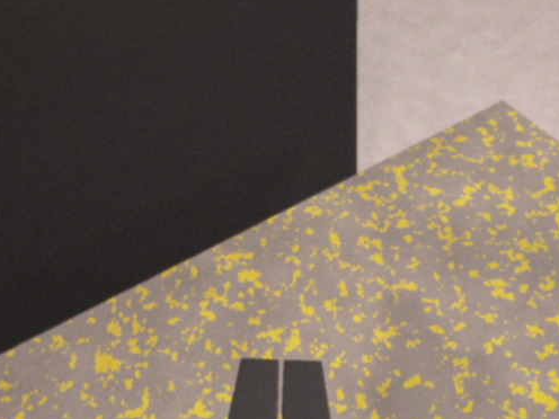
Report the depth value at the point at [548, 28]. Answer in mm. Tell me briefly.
1763 mm from the camera.
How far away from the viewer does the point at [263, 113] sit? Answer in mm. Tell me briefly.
Somewhere near 736 mm.
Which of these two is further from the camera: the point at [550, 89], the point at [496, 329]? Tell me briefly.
the point at [550, 89]
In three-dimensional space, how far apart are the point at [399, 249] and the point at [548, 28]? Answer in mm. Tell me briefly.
~1727 mm
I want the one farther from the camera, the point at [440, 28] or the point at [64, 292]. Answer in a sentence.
The point at [440, 28] is more distant.
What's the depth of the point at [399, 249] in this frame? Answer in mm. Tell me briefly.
Maybe 409 mm.
